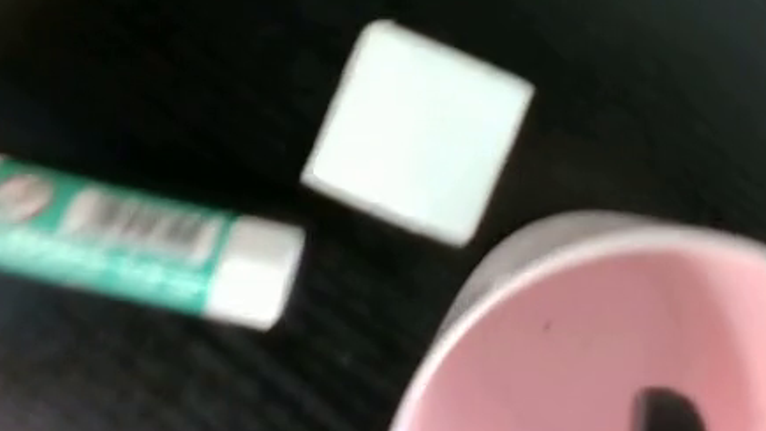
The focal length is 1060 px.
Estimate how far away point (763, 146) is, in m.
0.245
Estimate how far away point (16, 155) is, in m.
0.234
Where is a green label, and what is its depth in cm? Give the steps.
Position in the image: (43, 222)
Edges: (85, 288), (109, 187)
Size in pixels = √((109 − 85)² + (288 − 187)²) = 104 px
True size ≈ 2.2 cm
Depth = focal length × true size / size in pixels = 1060 × 2.2 / 104 = 22.4 cm
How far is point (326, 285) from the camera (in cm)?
24.1
